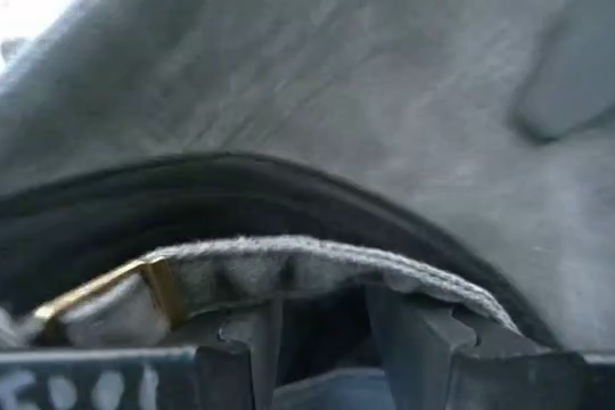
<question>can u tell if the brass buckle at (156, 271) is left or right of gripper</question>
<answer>Left, as far as I can tell.</answer>
